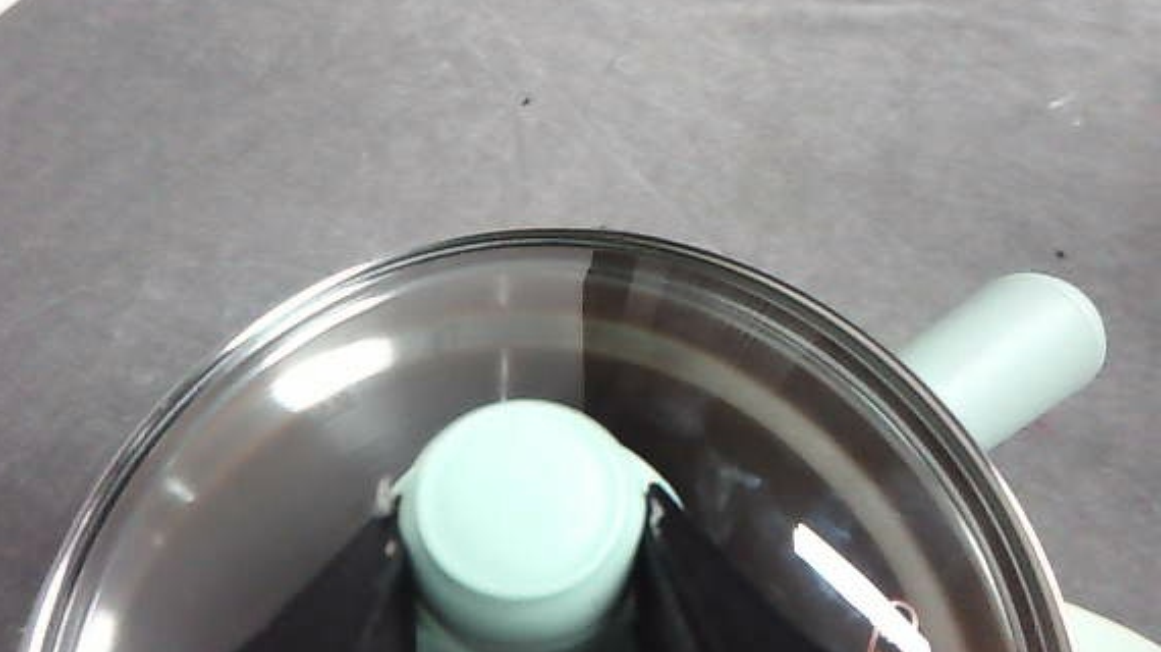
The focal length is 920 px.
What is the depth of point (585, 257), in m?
0.190
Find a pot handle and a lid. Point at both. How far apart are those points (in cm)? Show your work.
Pot handle: at (1023, 345), depth ~ 21.2 cm
Lid: at (842, 492), depth ~ 15.9 cm
Difference across the image ~ 6.4 cm
Depth difference = 21.2 - 15.9 = 5.3 cm
Distance = sqrt(difference across the image**2 + depth difference**2) = sqrt(6.4**2 + 5.3**2) = 8.3 cm
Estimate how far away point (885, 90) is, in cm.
45.8
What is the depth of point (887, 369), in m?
0.166
